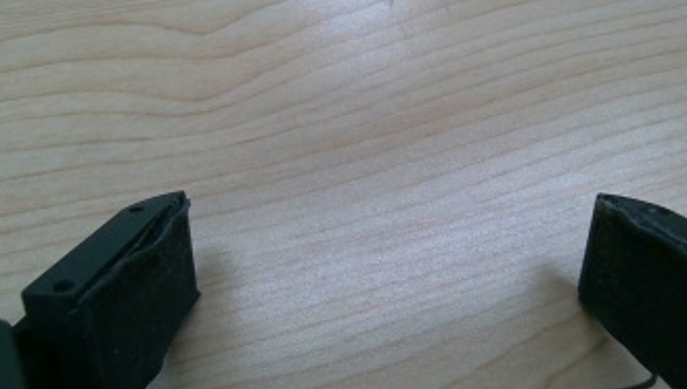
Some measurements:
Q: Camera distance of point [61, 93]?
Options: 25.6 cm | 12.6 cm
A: 12.6 cm
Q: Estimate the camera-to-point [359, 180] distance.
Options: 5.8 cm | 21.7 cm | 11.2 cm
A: 11.2 cm
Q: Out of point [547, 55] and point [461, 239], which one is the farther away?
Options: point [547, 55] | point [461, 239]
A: point [547, 55]
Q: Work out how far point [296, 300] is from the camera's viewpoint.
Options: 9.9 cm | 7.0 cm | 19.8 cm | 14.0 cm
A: 9.9 cm
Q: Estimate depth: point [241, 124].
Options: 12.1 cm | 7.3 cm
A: 12.1 cm
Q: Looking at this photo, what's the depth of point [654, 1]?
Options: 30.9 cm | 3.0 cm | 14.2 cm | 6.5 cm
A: 14.2 cm
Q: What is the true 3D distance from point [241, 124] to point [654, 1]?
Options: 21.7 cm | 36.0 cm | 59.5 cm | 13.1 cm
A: 13.1 cm
